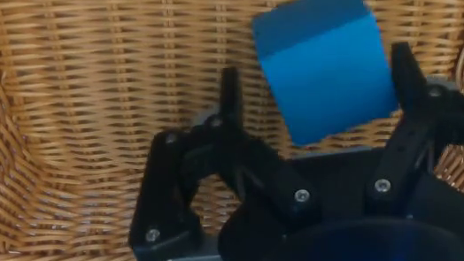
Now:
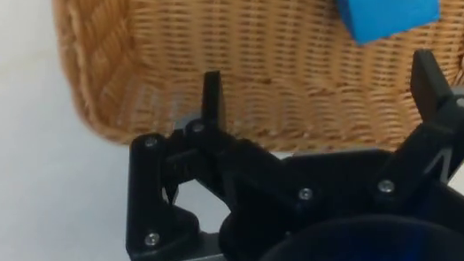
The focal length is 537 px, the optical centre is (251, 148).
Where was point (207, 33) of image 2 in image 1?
[118, 125]
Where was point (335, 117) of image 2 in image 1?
hidden
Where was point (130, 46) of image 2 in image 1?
[24, 146]
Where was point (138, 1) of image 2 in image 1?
[24, 96]
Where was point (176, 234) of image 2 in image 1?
moved
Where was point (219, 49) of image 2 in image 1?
[136, 142]
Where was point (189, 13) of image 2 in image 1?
[92, 104]
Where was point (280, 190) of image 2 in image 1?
moved
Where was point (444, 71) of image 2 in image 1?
hidden
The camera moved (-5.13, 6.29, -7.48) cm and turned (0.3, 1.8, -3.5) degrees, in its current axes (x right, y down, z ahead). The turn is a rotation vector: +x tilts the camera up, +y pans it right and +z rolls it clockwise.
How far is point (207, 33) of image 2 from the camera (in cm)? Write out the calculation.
In image 1: (118, 125)
Lens distortion: small
Without the rotation = (118, 125) rotated by (-0.3, -1.8, 3.5) degrees = (102, 119)
Shift in x = 102 - 207 = -105 px
Pixels from centre = 102 - 251 = -149 px
Depth = (focal length * move right - pixels from centre * move ahead) / shift = (537 * (-5.13) - (-149) * (-7.48)) / (-105) = (-2754.81 - 1114.52) / (-105) = -3869.33 / (-105) = 36.9 cm
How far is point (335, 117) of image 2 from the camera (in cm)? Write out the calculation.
In image 1: hidden, so can't triangulate
Estimated depth ≈ 38.4 cm
